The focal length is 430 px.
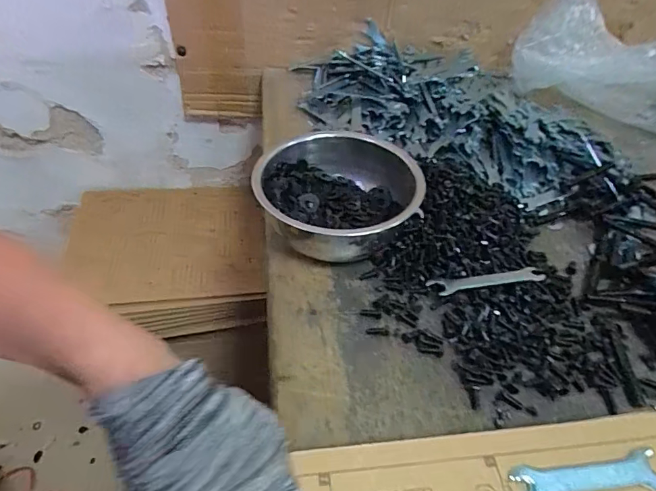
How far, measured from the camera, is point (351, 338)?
1.287 ft

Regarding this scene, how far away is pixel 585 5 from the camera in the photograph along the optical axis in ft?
2.491

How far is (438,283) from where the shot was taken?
17.01 inches

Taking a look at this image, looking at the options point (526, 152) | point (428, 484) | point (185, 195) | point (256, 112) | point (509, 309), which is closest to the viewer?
point (428, 484)

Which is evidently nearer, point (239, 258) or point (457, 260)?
point (457, 260)

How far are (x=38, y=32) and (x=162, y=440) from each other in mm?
765

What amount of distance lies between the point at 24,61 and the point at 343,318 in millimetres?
720

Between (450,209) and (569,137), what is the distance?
0.281 meters

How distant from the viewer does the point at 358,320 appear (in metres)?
0.406

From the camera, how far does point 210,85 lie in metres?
0.770

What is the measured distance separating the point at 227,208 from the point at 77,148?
0.306m

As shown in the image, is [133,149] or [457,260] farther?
[133,149]

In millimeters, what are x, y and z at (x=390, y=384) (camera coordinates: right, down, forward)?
(52, 117, 360)

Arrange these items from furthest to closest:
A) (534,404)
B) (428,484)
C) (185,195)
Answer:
(185,195), (534,404), (428,484)

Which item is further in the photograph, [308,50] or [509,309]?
[308,50]

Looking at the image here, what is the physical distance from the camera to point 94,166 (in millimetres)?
863

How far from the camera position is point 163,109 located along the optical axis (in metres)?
0.805

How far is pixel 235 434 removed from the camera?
8.43 inches

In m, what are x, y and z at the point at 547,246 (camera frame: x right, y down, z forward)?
(0.256, 0.001, 0.501)

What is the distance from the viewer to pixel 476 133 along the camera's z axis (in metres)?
0.624

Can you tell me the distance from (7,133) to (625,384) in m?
1.013

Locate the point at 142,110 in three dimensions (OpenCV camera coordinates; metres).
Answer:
(-0.347, -0.254, 0.804)

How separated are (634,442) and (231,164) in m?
0.808
